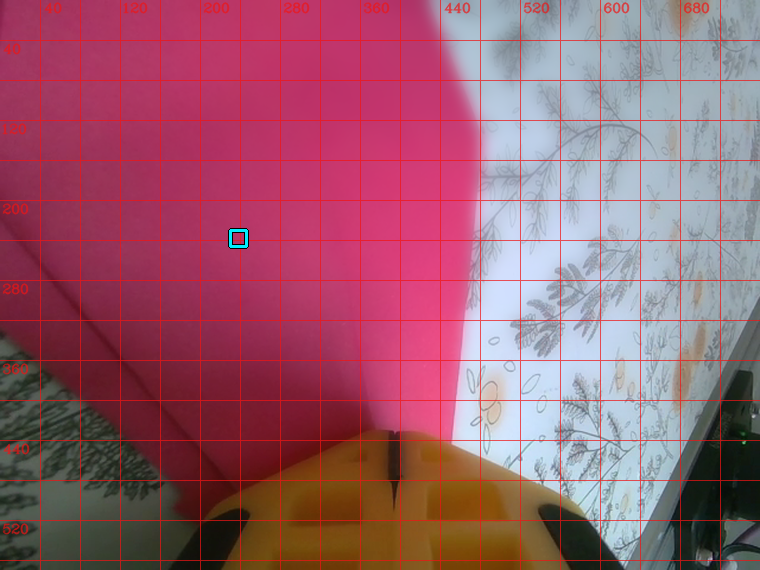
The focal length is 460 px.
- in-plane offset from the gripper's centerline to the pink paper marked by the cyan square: left by 2.4 cm; up by 4.7 cm
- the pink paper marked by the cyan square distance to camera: 7.1 cm
